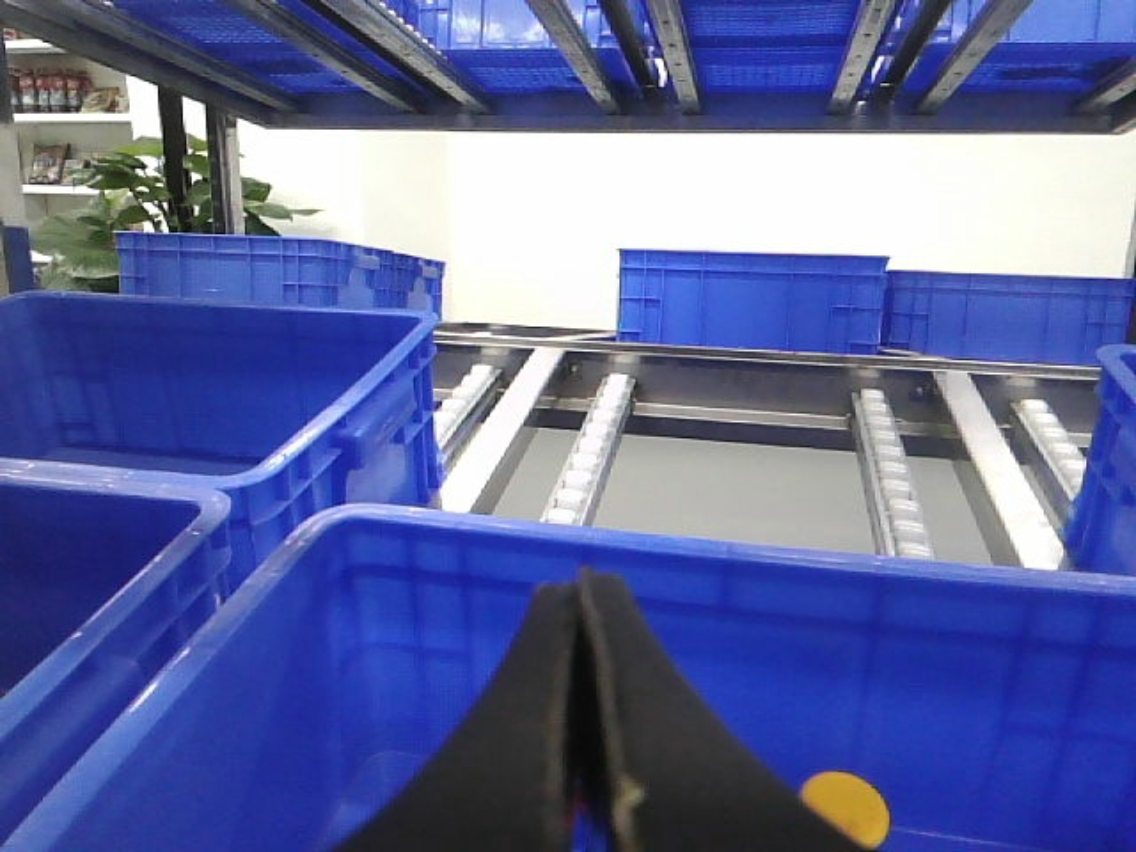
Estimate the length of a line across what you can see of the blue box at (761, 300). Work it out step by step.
True size ≈ 42.3 cm
Edge pixels: (619, 295), (883, 306)
Apparent size = √((883 - 619)² + (306 - 295)²) = 264 px
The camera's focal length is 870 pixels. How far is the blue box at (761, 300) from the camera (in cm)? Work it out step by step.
Depth = focal length · true size / apparent size = 870 · 42.3 / 264 = 139.4 cm
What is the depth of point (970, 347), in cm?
169.4
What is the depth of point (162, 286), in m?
1.638
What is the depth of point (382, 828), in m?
0.065
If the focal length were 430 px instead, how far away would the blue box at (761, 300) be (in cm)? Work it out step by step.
Depth = focal length · true size / apparent size = 430 · 42.3 / 264 = 68.9 cm
